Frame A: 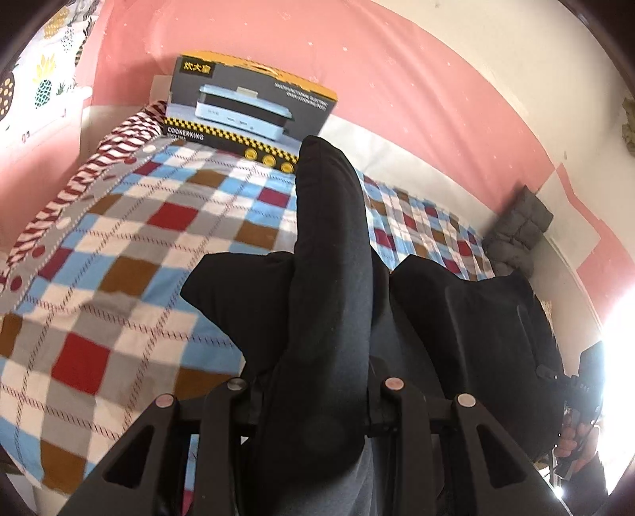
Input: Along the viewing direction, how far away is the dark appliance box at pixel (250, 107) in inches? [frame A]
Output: around 18.9 inches
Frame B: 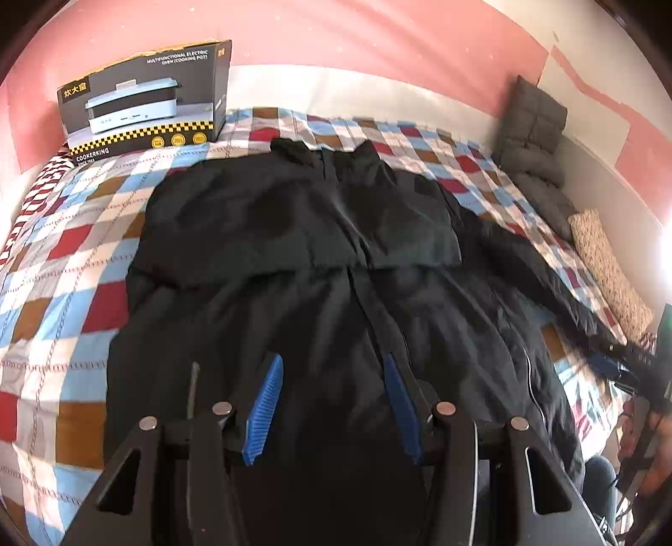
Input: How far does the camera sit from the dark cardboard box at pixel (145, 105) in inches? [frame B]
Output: around 13.8 inches
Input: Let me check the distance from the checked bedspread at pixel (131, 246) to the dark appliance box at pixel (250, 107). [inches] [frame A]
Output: around 16.7 inches
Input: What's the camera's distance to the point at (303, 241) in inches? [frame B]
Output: around 9.7 inches
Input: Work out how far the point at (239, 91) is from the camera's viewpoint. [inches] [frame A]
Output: around 17.5 inches
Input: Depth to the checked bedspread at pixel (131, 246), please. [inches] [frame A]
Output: around 11.6 inches
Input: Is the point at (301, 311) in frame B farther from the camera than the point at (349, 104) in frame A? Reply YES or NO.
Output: NO
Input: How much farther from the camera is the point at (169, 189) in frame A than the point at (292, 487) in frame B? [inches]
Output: 10.7 inches
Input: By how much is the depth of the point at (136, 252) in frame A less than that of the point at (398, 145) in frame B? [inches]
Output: 15.0 inches
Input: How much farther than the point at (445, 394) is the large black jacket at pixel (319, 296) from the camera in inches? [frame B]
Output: around 2.4 inches
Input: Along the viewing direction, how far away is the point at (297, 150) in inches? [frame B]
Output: around 15.9 inches
